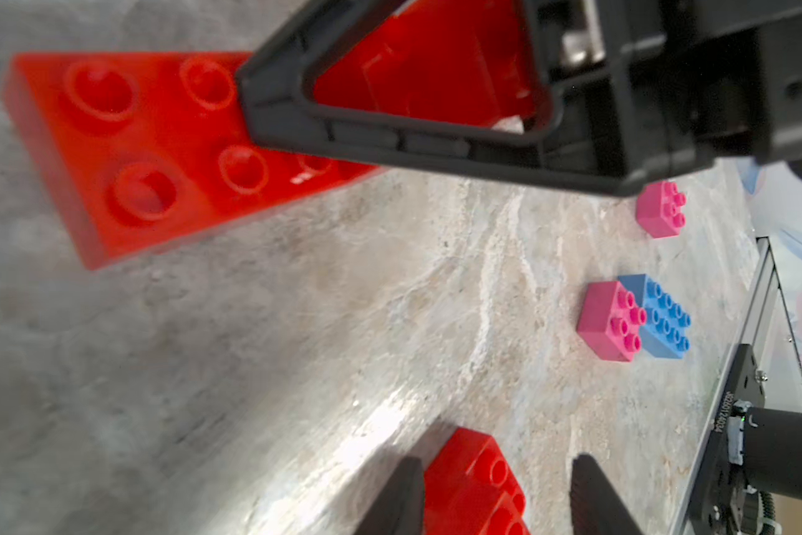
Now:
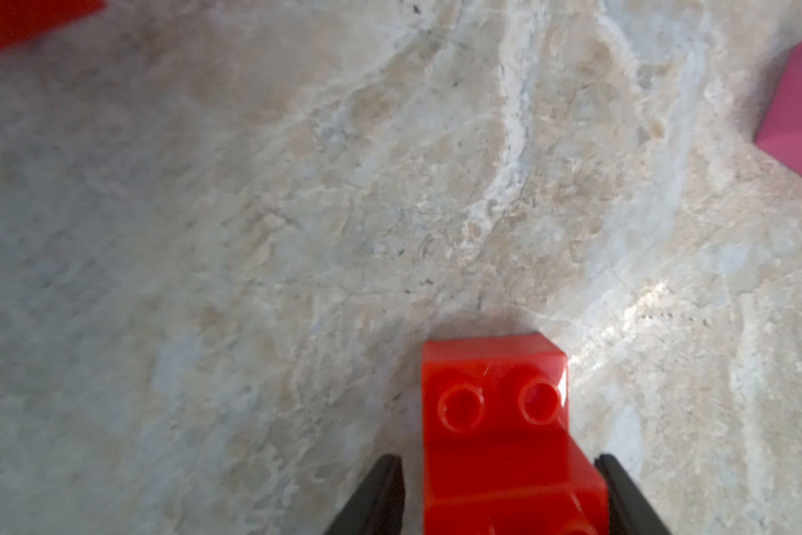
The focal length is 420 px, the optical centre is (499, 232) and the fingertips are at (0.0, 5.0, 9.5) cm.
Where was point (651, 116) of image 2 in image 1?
[540, 315]
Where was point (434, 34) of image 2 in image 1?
[453, 260]
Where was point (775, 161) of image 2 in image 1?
[583, 341]
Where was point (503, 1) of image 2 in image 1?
[484, 245]
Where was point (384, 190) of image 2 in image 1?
[421, 356]
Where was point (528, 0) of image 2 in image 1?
[494, 246]
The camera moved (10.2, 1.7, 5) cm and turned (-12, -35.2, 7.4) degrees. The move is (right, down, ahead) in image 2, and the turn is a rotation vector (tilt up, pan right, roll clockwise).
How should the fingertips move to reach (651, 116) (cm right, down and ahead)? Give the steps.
Match in image 1: (540, 315)
Lens distortion: small
With the camera's turn undone = (540, 315) rotated by (12, 35.2, -7.4) degrees = (865, 207)
Shift in x = 865 - 651 = 214 px
Pixels from centre = 865 - 499 = 366 px
Depth = (focal length * move right - pixels from centre * move ahead) / shift = (420 * 10.2 - 366 * 5) / 214 = (4284 - 1830) / 214 = 2454 / 214 = 11.5 cm
Right of the camera ~ 4.1 cm
Down from the camera ~ -3.0 cm
Offset = (right, down, depth) - fingertips = (4.1, -3.0, 11.5) - (0.0, 5.0, 9.5) = (4.1, -8.0, 2.0) cm
Between the fingers? no
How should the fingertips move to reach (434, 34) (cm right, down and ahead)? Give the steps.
Match in image 1: (453, 260)
Lens distortion: small
With the camera's turn undone = (453, 260) rotated by (12, 35.2, -7.4) degrees = (731, 154)
Shift in x = 731 - 434 = 297 px
Pixels from centre = 731 - 499 = 232 px
Depth = (focal length * move right - pixels from centre * move ahead) / shift = (420 * 10.2 - 232 * 5) / 297 = (4284 - 1160) / 297 = 3124 / 297 = 10.5 cm
Right of the camera ~ -1.6 cm
Down from the camera ~ -4.6 cm
Offset = (right, down, depth) - fingertips = (-1.6, -4.6, 10.5) - (0.0, 5.0, 9.5) = (-1.6, -9.6, 1.0) cm
Between the fingers? no
